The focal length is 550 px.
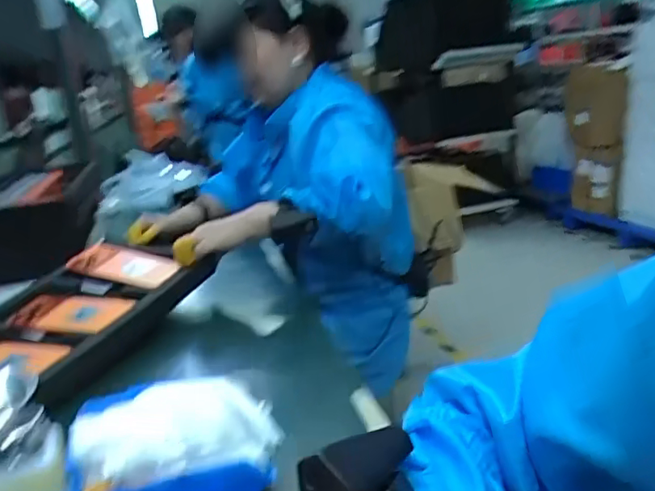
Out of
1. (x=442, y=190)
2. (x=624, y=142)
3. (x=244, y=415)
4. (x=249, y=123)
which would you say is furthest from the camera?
(x=624, y=142)

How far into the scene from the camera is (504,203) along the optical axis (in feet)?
8.358

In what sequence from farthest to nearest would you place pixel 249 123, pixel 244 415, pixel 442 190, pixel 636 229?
pixel 636 229 > pixel 442 190 > pixel 249 123 > pixel 244 415

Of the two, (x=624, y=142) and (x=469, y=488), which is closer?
(x=469, y=488)

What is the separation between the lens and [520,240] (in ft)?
7.896

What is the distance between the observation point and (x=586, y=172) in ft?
7.326

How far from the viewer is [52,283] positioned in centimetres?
74.3

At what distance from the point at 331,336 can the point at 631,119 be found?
1.660m

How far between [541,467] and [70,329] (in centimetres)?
56.4

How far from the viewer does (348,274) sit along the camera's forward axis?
41.89 inches

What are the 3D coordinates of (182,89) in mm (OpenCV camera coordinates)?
(-552, -594, 2094)

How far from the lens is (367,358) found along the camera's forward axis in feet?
3.670

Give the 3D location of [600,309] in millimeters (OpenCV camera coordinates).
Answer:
(150, 35, 302)

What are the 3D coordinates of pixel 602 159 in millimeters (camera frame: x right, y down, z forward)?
(1095, -342, 2192)

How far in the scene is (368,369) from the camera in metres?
1.135

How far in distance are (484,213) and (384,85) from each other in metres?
0.796

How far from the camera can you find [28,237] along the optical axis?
3.009 ft

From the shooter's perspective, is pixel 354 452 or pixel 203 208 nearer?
pixel 354 452

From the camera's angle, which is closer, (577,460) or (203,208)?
(577,460)

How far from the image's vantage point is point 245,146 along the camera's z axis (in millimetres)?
1086

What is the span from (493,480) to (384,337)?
79.6 centimetres

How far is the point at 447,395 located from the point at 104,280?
550 millimetres

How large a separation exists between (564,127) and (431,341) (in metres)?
1.321
